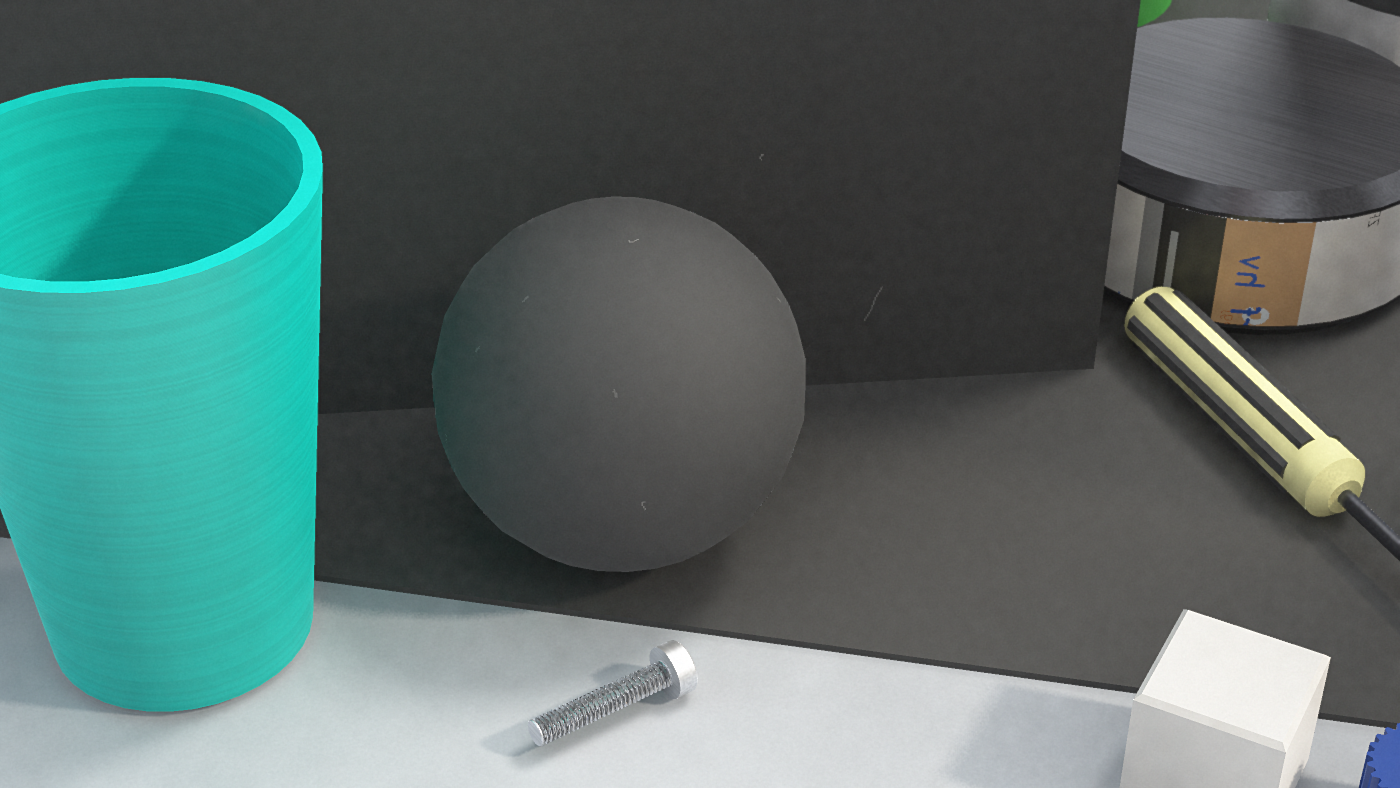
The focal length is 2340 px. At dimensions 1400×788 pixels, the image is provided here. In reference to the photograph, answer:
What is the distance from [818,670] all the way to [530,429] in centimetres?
6.8

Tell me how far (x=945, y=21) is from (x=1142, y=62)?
0.327ft

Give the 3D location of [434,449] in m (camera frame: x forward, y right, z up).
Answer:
(0.458, -0.052, -0.011)

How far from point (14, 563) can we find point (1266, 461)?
23.5 cm

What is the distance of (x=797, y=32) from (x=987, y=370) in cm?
8.9

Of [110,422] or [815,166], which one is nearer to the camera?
[110,422]

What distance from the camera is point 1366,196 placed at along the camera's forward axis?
474 mm

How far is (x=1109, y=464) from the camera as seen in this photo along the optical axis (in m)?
0.455

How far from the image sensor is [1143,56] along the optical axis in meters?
0.518

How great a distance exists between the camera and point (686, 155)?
1.448 feet

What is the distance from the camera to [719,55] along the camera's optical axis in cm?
43.0

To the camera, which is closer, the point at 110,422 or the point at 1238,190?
the point at 110,422

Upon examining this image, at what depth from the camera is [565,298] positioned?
389 millimetres

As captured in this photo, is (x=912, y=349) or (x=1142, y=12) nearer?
(x=912, y=349)

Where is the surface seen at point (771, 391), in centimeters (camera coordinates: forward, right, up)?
(39.8, 1.2, 0.0)

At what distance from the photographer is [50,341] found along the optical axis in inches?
13.49

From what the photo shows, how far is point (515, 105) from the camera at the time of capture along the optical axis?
1.415 feet
